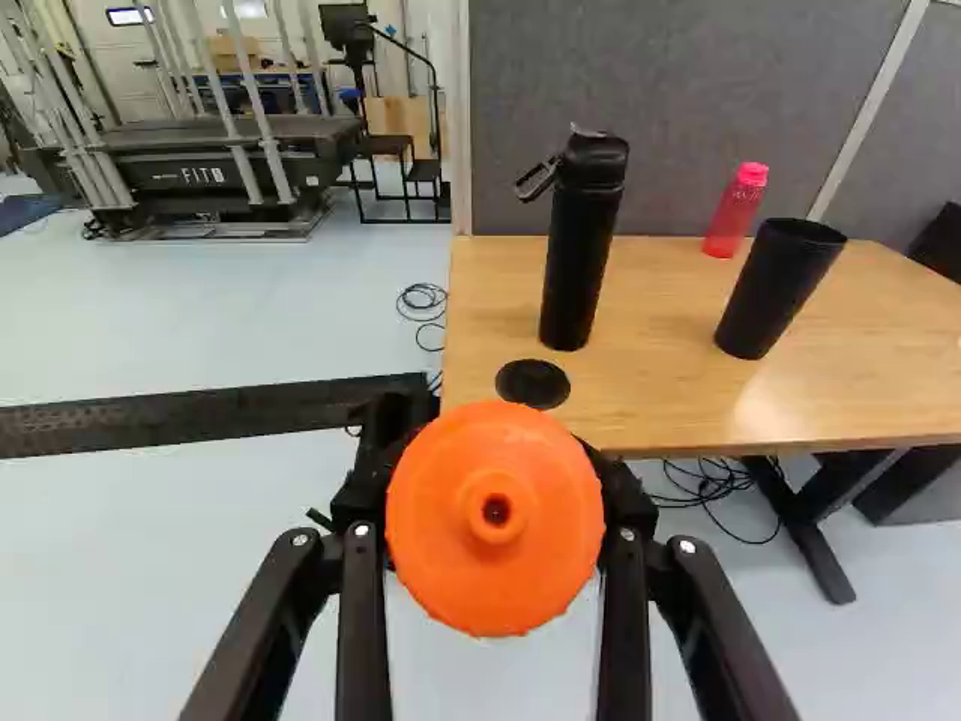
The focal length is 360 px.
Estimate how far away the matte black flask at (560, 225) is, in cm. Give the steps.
Physical size ~ 21.5 cm
Opposite edges: (539, 320), (582, 129)
Apparent size = sqrt((582 - 539)**2 + (320 - 129)**2) = 196 px
Distance from the camera = focal length * physical size / apparent size = 360 * 21.5 / 196 = 39.5 cm
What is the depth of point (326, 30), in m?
3.809
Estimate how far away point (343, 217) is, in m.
2.852
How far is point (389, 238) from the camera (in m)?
2.536
